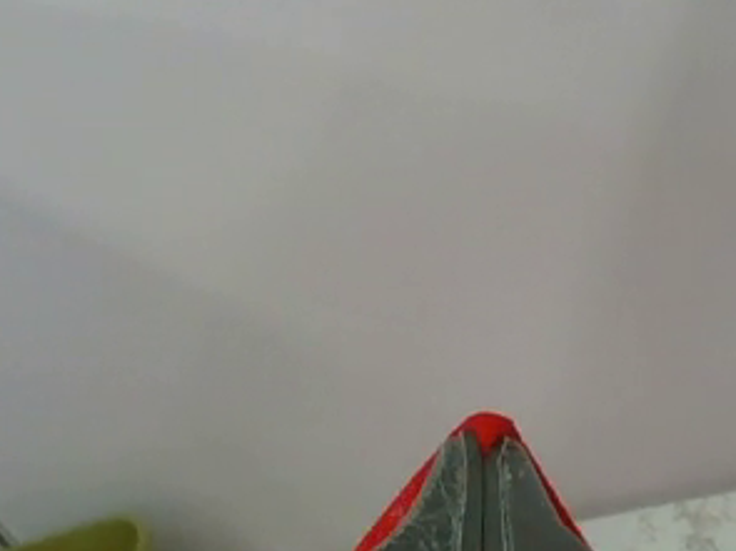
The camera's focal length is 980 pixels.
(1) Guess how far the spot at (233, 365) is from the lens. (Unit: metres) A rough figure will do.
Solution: Depth: 0.97 metres.
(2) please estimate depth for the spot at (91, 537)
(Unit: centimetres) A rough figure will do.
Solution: I'd estimate 106 centimetres.
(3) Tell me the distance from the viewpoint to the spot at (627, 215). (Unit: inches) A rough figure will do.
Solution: About 31 inches from the camera.
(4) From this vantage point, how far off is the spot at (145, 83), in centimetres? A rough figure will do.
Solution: That's 83 centimetres.
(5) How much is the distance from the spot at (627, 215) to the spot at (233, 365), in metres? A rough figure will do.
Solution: approx 0.41 metres
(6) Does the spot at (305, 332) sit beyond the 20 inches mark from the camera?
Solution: Yes.
